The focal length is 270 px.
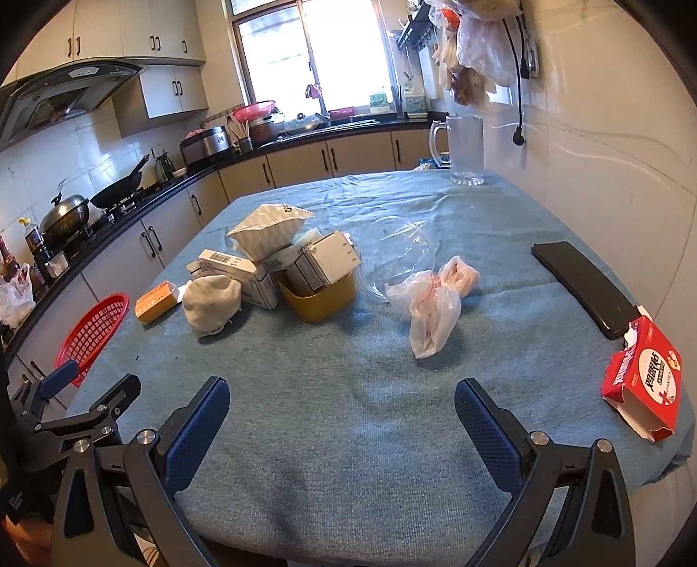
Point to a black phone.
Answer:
(583, 287)

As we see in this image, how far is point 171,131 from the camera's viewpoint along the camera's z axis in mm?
1600

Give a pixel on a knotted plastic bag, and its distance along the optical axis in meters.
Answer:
[431, 311], 0.183 meters

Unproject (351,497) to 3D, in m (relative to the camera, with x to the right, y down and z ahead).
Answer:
(0.002, 0.118, 0.115)

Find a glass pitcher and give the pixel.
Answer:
(464, 151)

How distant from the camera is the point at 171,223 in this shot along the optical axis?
1104mm

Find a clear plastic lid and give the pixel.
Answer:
[403,256]

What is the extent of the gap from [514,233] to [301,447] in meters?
0.370

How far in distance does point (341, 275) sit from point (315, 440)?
0.123 metres

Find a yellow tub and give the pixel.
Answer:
(321,294)

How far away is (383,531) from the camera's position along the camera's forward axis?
0.095m

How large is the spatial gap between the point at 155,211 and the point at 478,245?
1288 mm

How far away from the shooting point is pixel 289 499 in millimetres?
116

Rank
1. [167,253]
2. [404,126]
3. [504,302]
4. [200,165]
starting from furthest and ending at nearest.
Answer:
[200,165] → [404,126] → [167,253] → [504,302]

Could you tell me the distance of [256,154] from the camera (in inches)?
57.23

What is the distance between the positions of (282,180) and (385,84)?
43.62 inches

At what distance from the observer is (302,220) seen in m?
0.225

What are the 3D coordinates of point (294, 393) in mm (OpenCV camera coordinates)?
(-40, 81, 185)

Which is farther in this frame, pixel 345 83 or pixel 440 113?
pixel 345 83

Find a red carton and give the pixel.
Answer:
(645,378)

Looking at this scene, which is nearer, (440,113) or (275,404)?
(275,404)

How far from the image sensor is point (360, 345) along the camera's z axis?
21.7 cm

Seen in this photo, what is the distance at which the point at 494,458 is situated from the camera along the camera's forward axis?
0.066 m
